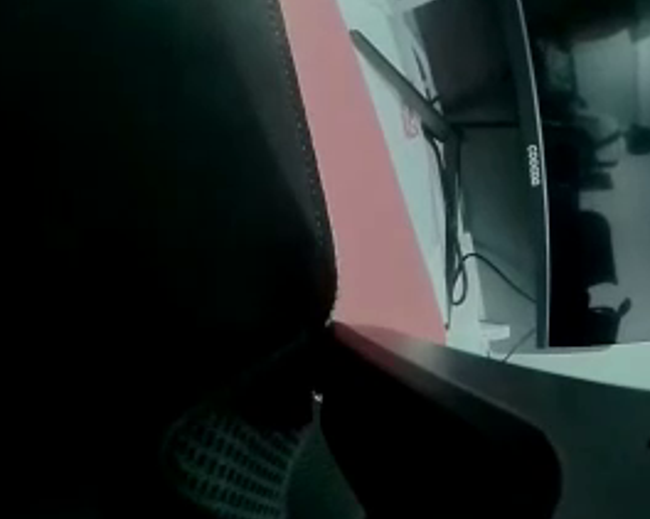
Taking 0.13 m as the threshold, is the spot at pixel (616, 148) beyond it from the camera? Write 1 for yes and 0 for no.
1
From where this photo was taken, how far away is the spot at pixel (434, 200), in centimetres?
Depth: 40.9 cm.
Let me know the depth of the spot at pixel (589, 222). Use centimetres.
Close to 33.7 cm.
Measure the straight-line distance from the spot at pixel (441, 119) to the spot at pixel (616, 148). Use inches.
Estimated: 6.6 in.
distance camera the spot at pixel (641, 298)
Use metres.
The spot at pixel (641, 298) sits about 0.385 m away.
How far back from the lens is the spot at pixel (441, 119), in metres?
About 0.353 m.
